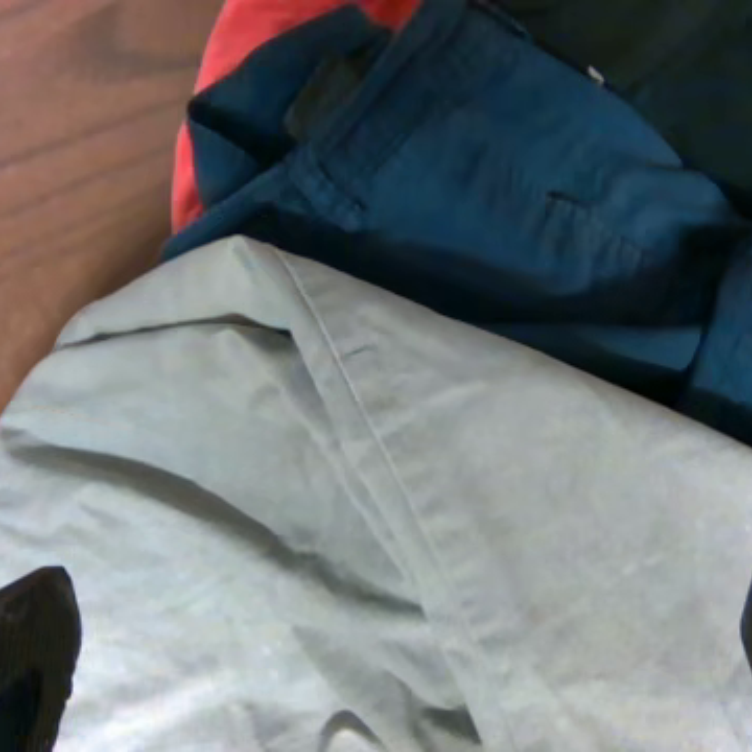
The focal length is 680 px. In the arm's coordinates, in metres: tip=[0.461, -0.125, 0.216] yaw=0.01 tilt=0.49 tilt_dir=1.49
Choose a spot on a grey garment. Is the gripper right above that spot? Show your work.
Grey garment: at (408, 546)
Spot straight below the gripper: (389, 504)
Gap right in the picture ≈ 0.007 m
Gap up in the picture ≈ -0.014 m
Picture right, in the arm's axes = (cos(yaw), sin(yaw)) = (cos(0.01), sin(0.01)) = (1.000, 0.010)
Picture up, in the arm's axes = (-sin(yaw), cos(yaw)) = (-0.010, 1.000)
Move = gap right · picture right + gap up · picture up = 0.007 · (1.000, 0.010) + (-0.014) · (-0.010, 1.000) = (0.007, -0.014) m
Target = tip + move = (0.461, -0.125) + (0.007, -0.014) = (0.468, -0.139) m
Distance to move = √(0.007² + (-0.014)²) = 0.016 m
Lined up (within 0.02 m)? 0.016 < 0.02, so yes
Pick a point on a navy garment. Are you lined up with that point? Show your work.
Navy garment: at (483, 186)
Spot straight below the gripper: (389, 504)
Gap right in the picture ≈ 0.039 m
Gap up in the picture ≈ 0.122 m
Picture right, in the arm's axes = (cos(yaw), sin(yaw)) = (cos(0.01), sin(0.01)) = (1.000, 0.010)
Picture up, in the arm's axes = (-sin(yaw), cos(yaw)) = (-0.010, 1.000)
Move = gap right · picture right + gap up · picture up = 0.039 · (1.000, 0.010) + 0.122 · (-0.010, 1.000) = (0.038, 0.122) m
Target = tip + move = (0.461, -0.125) + (0.038, 0.122) = (0.499, -0.003) m
Distance to move = √(0.038² + 0.122²) = 0.128 m
Lined up (within 0.02 m)? 0.128 ≥ 0.02, so no
